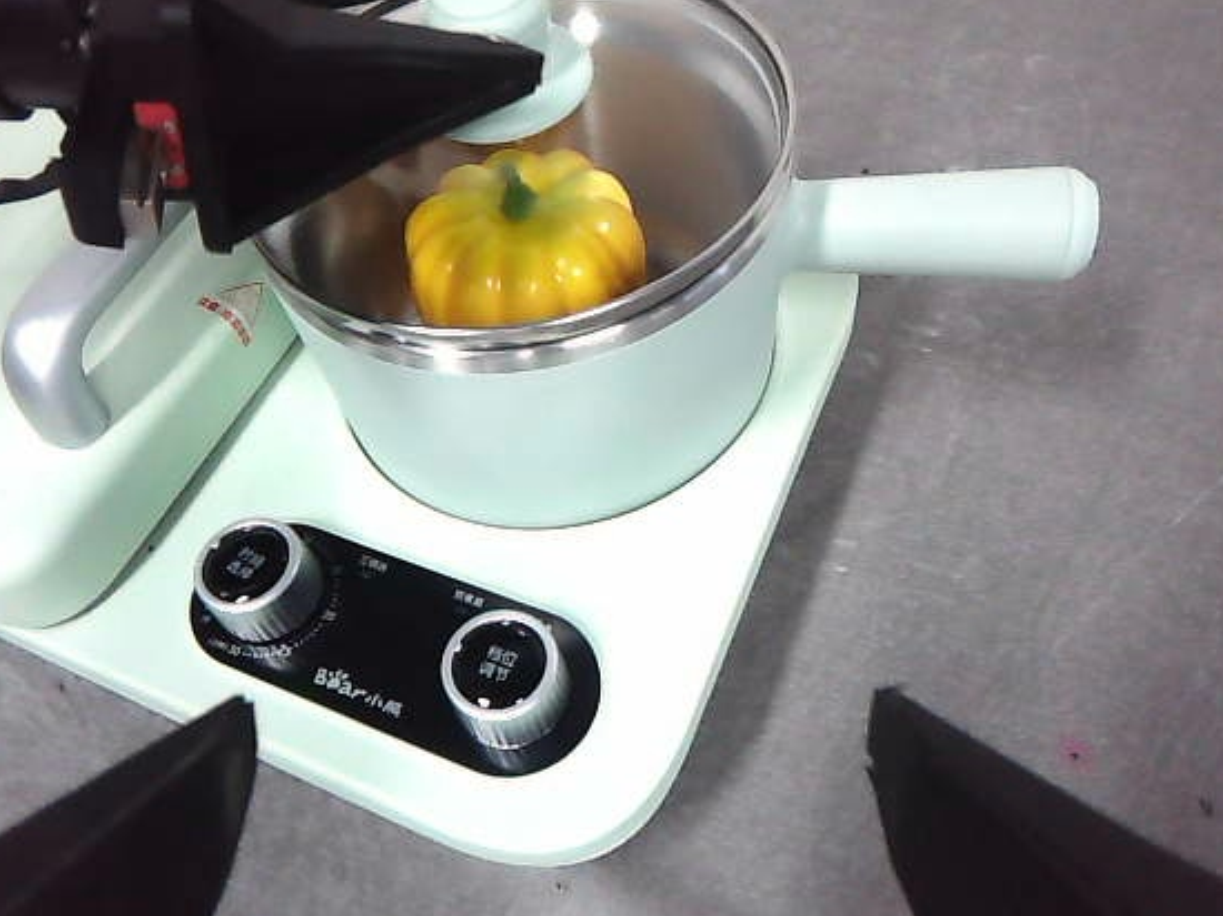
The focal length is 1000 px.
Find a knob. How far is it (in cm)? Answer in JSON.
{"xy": [496, 1], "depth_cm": 24.7}
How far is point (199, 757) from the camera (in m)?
0.105
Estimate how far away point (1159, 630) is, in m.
0.327
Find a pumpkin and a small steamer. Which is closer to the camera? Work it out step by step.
Pumpkin: pixel (523, 234), depth ≈ 31.6 cm
Small steamer: pixel (585, 423), depth ≈ 27.1 cm
Depths: 27.1 < 31.6
Answer: small steamer
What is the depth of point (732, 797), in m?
0.317
